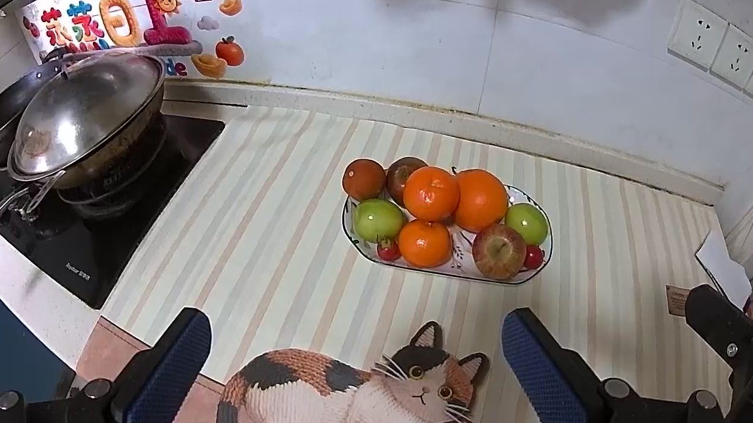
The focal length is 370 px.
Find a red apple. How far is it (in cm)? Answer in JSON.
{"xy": [496, 247], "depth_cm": 38.2}
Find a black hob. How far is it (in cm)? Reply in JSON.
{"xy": [77, 242], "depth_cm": 48.2}
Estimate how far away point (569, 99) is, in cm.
47.7
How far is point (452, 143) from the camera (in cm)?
58.3
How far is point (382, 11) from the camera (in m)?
0.472
